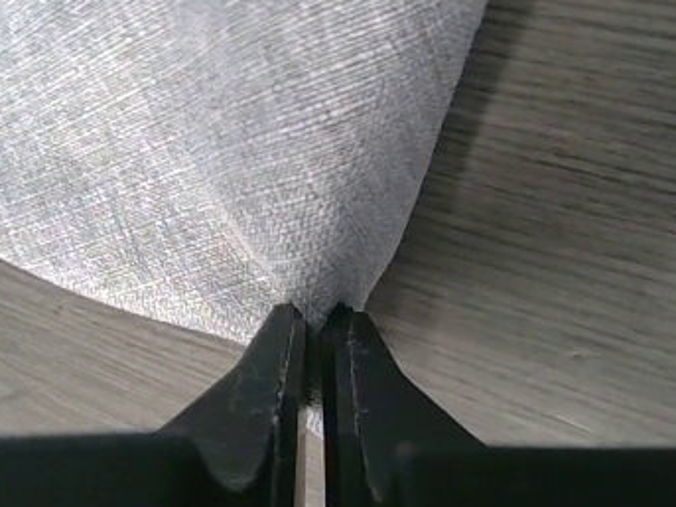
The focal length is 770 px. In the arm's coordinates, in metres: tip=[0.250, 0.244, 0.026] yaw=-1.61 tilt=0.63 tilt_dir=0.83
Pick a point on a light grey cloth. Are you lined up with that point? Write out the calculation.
Light grey cloth: pixel (133, 18)
Going straight down, the gripper lands at: (356, 296)
Offset right in the image ~ -0.044 m
Offset up in the image ~ 0.053 m
Image right, in the arm's axes = (cos(yaw), sin(yaw)) = (cos(-1.61), sin(-1.61)) = (-0.039, -0.999)
Image up, in the arm's axes = (-sin(yaw), cos(yaw)) = (0.999, -0.039)
Move = offset right * image right + offset up * image up = -0.044 * (-0.039, -0.999) + 0.053 * (0.999, -0.039) = (0.055, 0.042) m
Target = tip + move = (0.250, 0.244) + (0.055, 0.042) = (0.305, 0.286) m
Length of the move = sqrt(0.055**2 + 0.042**2) = 0.069 m
Lined up (within 0.02 m)? 0.069 >= 0.02, so no
